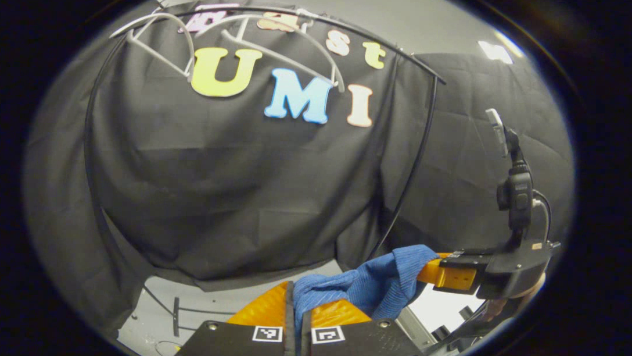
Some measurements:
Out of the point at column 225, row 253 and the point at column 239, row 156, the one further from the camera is the point at column 225, row 253.
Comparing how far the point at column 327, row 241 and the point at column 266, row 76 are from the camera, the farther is the point at column 327, row 241.
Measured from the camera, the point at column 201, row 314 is 65.0 cm away.
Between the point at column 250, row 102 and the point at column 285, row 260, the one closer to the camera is the point at column 250, row 102.
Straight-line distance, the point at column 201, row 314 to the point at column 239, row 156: 110.7 cm.
